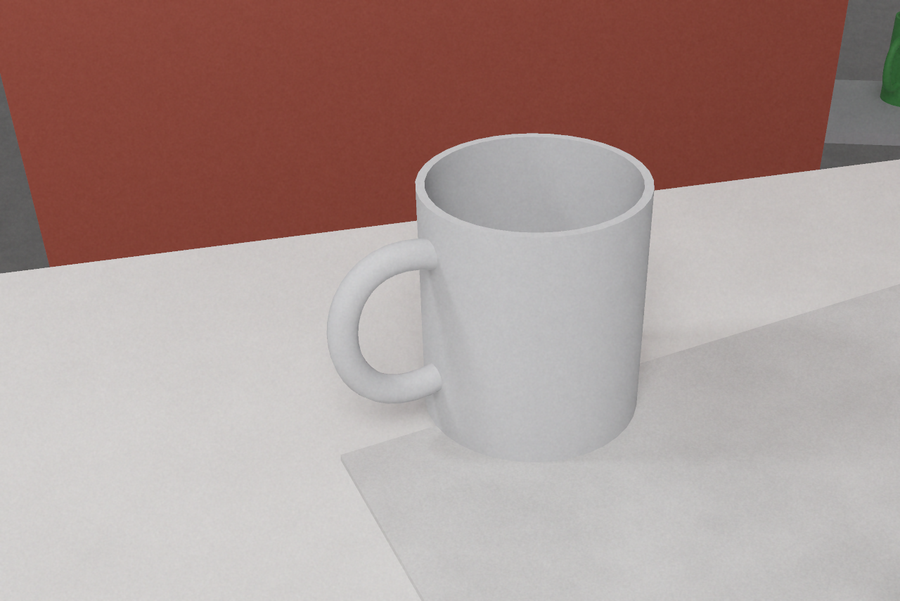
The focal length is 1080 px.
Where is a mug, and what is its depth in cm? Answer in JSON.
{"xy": [517, 298], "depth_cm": 32.9}
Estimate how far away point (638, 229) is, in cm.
33.3
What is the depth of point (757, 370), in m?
0.403
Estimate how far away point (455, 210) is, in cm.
38.2
